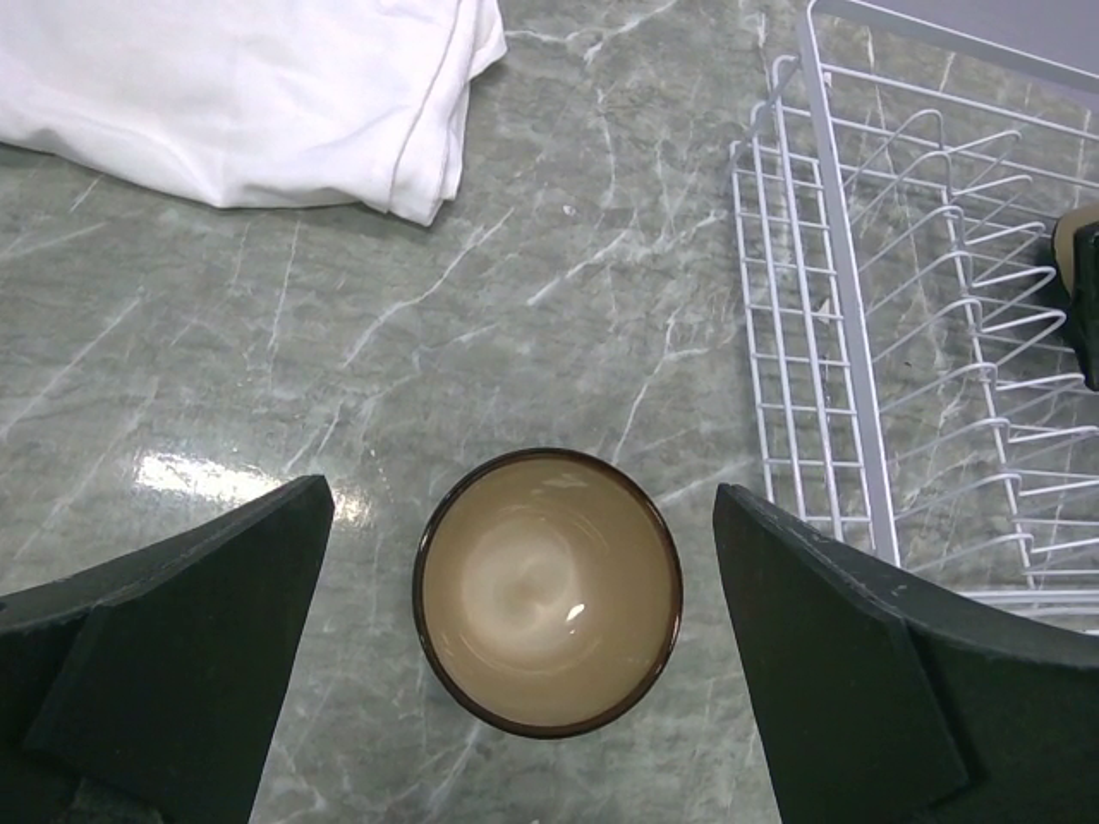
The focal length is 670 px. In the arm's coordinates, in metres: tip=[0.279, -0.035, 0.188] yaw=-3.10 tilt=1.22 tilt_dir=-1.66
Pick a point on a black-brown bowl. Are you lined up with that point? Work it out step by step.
Black-brown bowl: pixel (546, 593)
Spot straight below the gripper: (431, 553)
Gap right in the image ≈ 0.066 m
Gap up in the image ≈ -0.010 m
Image right, in the arm's axes = (cos(yaw), sin(yaw)) = (cos(-3.10), sin(-3.10)) = (-0.999, -0.042)
Image up, in the arm's axes = (-sin(yaw), cos(yaw)) = (0.042, -0.999)
Move = gap right × image right + gap up × image up = 0.066 × (-0.999, -0.042) + (-0.010) × (0.042, -0.999) = (-0.066, 0.007) m
Target = tip + move = (0.279, -0.035) + (-0.066, 0.007) = (0.213, -0.028) m
Length of the move = √((-0.066)² + 0.007²) = 0.066 m
Lined up (within 0.02 m)? 0.066 ≥ 0.02, so no
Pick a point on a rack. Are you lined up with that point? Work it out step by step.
Rack: pixel (859, 344)
Spot straight below the gripper: (431, 553)
Gap right in the image ≈ 0.166 m
Gap up in the image ≈ 0.088 m
Image right, in the arm's axes = (cos(yaw), sin(yaw)) = (cos(-3.10), sin(-3.10)) = (-0.999, -0.042)
Image up, in the arm's axes = (-sin(yaw), cos(yaw)) = (0.042, -0.999)
Move = gap right × image right + gap up × image up = 0.166 × (-0.999, -0.042) + 0.088 × (0.042, -0.999) = (-0.162, -0.095) m
Target = tip + move = (0.279, -0.035) + (-0.162, -0.095) = (0.117, -0.130) m
Length of the move = √((-0.162)² + (-0.095)²) = 0.188 m
Lined up (within 0.02 m)? 0.188 ≥ 0.02, so no
